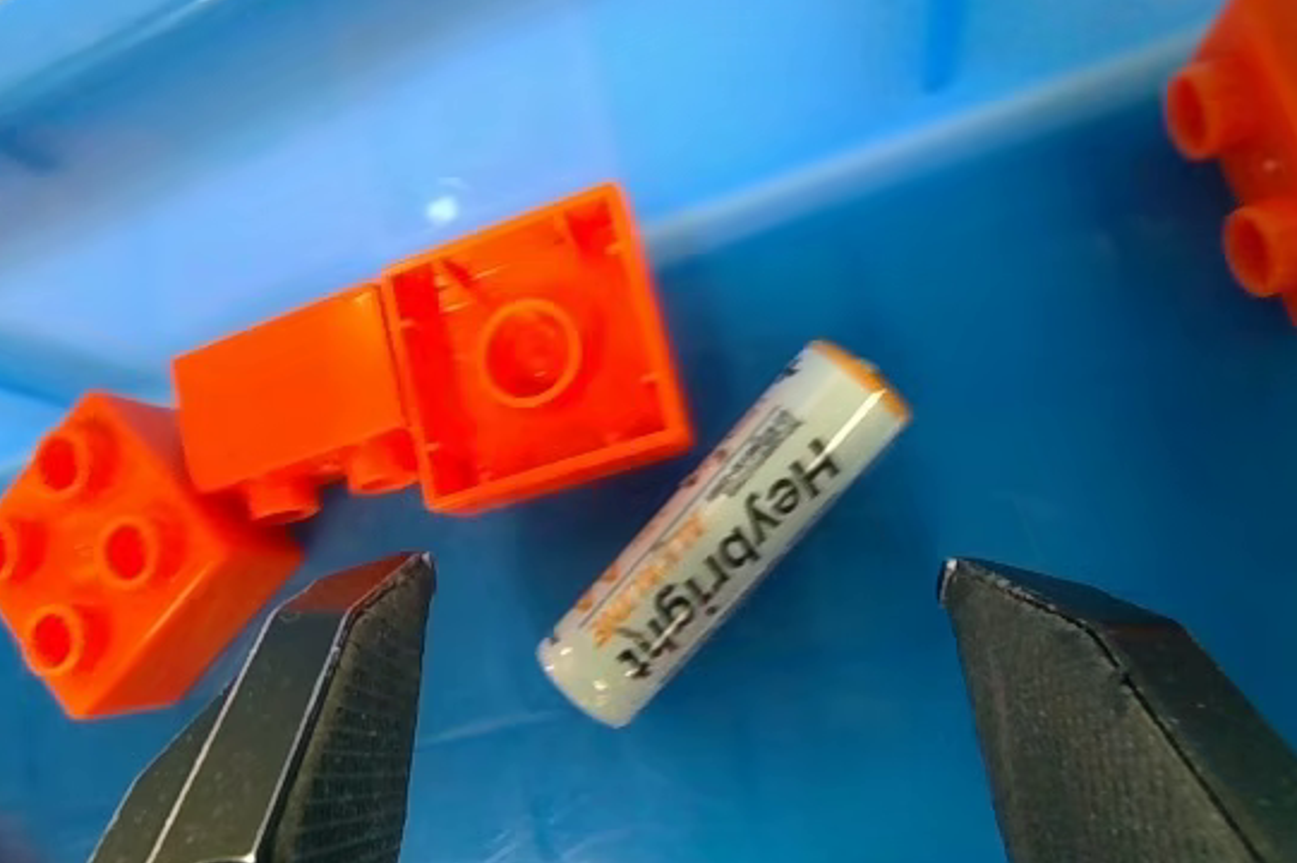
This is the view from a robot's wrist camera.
The object referred to as the battery is roughly 5cm long.
The real-world distance between the battery and the orange brick is approximately 3cm.
